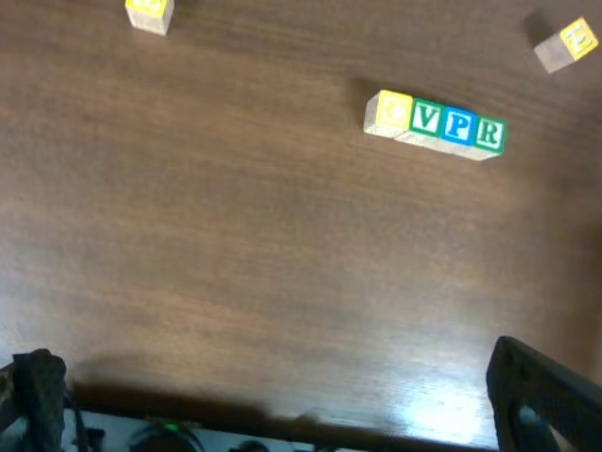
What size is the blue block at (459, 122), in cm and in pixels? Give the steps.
Actual size ≈ 3.0 cm
Endpoints: (457, 144), (461, 109)
Size in the image = sqrt((461 - 457)^2 + (144 - 109)^2) = 35 px
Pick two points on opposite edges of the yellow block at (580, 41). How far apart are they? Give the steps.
Actual size ≈ 2.9 cm
Endpoints: (570, 26), (588, 52)
Size in the image = sqrt((588 - 570)^2 + (52 - 26)^2) = 32 px
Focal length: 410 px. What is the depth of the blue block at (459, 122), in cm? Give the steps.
Distance from the camera = focal length * actual size / size in the image = 410 * 3.0 / 35 = 35.1 cm
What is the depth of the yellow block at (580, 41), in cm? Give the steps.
Distance from the camera = focal length * actual size / size in the image = 410 * 2.9 / 32 = 37.2 cm
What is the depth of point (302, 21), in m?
0.368
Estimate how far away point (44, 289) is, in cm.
32.7
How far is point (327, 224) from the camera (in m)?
0.362
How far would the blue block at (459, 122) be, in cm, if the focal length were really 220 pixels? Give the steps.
Distance from the camera = focal length * actual size / size in the image = 220 * 3.0 / 35 = 18.9 cm
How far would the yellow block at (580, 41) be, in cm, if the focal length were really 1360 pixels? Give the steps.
Distance from the camera = focal length * actual size / size in the image = 1360 * 2.9 / 32 = 123.2 cm
